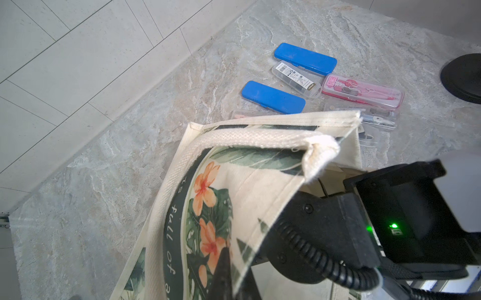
- Find the true width of the pink case.
- 2.0 inches.
- How far away from the viewer does the canvas bag sit?
- 4.1 inches.
